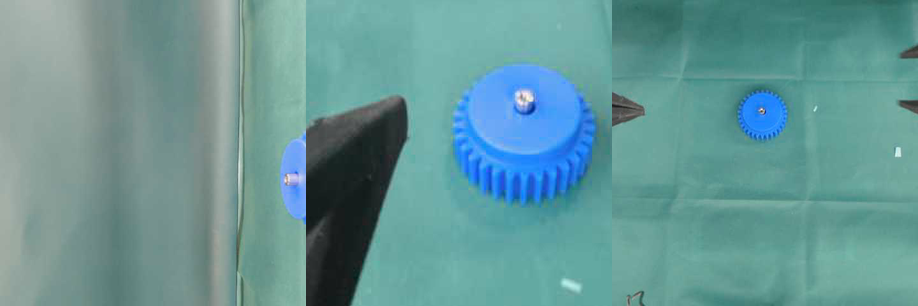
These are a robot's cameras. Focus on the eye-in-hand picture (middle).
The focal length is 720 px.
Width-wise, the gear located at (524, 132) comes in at 88 millimeters.
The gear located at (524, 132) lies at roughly 433 millimeters from the camera.
